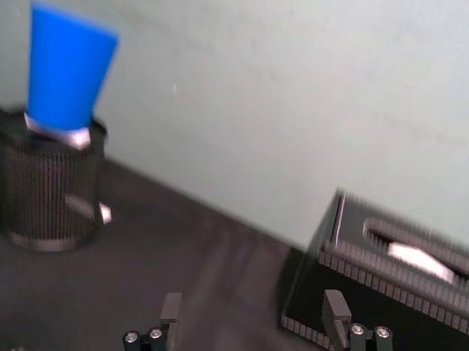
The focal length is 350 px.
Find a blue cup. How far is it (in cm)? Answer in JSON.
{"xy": [68, 71], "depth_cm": 24.4}
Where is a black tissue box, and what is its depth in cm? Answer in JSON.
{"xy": [404, 278], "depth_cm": 25.2}
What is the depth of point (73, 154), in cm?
25.9
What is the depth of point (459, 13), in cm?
53.4
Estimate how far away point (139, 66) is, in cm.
72.8
